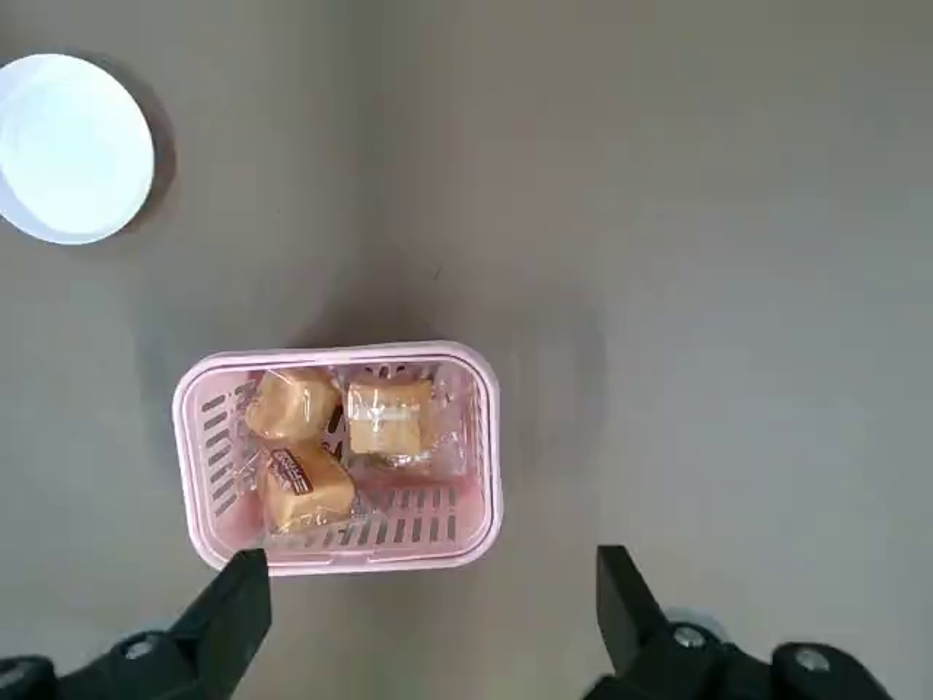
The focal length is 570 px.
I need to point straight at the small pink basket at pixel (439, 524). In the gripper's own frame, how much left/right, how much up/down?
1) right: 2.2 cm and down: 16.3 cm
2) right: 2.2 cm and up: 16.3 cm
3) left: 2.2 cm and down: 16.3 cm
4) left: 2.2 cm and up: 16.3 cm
3)
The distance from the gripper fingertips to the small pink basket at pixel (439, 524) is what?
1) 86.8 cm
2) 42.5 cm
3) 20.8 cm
2)
